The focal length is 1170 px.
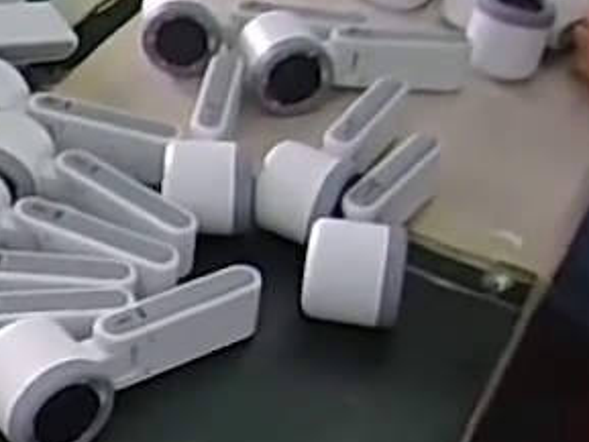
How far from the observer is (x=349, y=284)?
0.659m

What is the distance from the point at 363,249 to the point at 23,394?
0.207 metres

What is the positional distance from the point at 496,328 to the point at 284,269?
0.436ft

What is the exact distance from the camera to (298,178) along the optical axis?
2.315 ft

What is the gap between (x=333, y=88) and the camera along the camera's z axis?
2.752ft

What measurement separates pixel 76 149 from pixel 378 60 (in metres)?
0.235

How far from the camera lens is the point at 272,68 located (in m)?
0.815

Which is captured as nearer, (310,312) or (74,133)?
(310,312)

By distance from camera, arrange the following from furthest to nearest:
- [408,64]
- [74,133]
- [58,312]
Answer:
[408,64]
[74,133]
[58,312]

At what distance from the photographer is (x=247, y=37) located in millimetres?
835

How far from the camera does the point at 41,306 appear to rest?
62.3 centimetres

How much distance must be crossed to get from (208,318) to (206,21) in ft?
0.990

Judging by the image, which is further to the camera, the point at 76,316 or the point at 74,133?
the point at 74,133

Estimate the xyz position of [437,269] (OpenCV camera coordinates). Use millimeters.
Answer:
(93, 32, 779)

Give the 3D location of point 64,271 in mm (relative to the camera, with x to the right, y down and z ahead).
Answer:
(-129, 28, 645)

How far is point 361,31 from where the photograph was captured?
2.795 ft

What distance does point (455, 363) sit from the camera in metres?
0.744

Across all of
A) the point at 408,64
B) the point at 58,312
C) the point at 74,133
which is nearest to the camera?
the point at 58,312

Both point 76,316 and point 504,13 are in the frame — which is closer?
point 76,316

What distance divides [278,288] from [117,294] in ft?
0.352

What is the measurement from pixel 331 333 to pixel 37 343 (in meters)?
0.183

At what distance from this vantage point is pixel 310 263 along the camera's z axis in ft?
2.185

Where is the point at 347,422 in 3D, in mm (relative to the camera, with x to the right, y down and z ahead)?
(29, 110, 637)
